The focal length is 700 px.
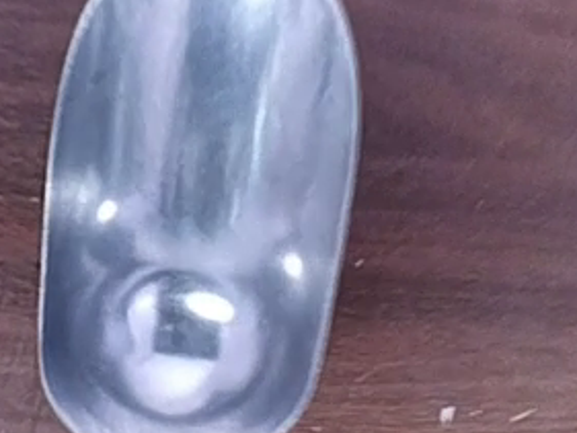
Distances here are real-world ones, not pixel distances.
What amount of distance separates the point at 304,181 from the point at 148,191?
0.029 m

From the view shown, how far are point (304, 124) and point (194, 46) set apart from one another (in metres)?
0.025

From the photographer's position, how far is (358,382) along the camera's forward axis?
0.183 m

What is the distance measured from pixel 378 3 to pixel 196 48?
91 mm

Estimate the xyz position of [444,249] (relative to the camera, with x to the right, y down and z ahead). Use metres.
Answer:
(0.043, 0.010, 0.190)

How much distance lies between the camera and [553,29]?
0.671 ft

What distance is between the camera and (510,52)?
7.91 inches

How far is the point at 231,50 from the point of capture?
0.124 metres

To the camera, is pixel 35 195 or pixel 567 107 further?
pixel 567 107

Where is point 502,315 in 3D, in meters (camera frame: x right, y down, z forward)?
(0.061, 0.029, 0.191)

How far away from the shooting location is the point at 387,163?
190mm

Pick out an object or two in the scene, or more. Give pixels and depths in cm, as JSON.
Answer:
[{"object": "metal scoop", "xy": [200, 226], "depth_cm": 12.9}]

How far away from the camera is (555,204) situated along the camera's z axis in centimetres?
19.7

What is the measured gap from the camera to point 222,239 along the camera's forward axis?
5.13 inches

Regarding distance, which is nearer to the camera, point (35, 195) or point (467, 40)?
point (35, 195)

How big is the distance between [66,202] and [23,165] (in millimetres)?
60

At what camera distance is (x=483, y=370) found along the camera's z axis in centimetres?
18.8

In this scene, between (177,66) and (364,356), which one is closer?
(177,66)
